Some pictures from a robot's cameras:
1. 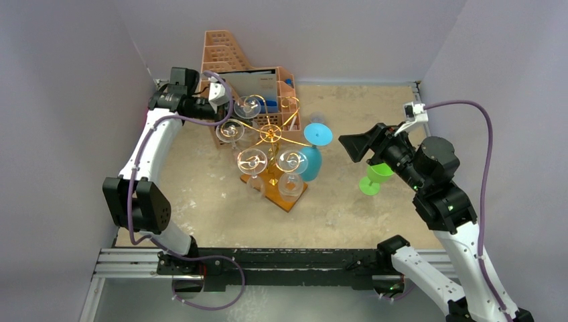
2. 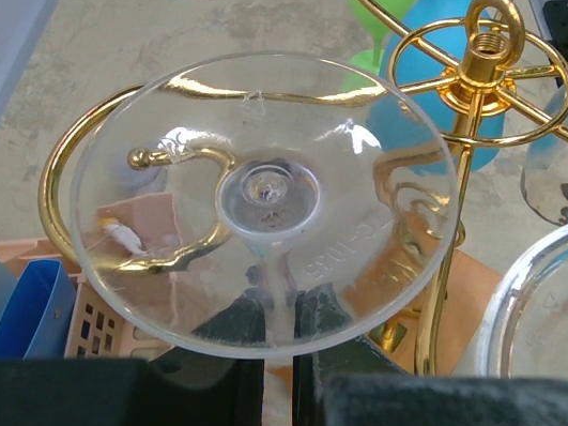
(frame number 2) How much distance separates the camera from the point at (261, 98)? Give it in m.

0.092 m.

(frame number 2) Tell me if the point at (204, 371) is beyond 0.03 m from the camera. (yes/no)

Yes.

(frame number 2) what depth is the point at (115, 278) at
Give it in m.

0.071 m.

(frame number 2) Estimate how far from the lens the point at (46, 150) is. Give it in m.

0.572 m.

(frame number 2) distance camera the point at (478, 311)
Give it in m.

0.397 m.

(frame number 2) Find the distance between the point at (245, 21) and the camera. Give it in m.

0.652 m.

